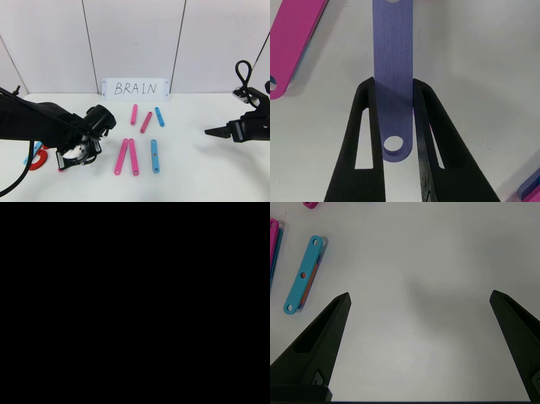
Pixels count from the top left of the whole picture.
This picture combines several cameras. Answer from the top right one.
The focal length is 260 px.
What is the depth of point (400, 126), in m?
0.127
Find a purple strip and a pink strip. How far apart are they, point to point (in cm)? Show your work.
Purple strip: at (393, 47), depth ≈ 11.8 cm
Pink strip: at (300, 23), depth ≈ 13.6 cm
Gap in the image plane ≈ 5.0 cm
Depth gap = 13.6 - 11.8 = 1.8 cm
Total distance = √(gap in the image plane² + depth gap²) = √(5.0² + 1.8²) = 5.3 cm
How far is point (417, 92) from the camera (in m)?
0.115
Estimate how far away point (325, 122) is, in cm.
15.9
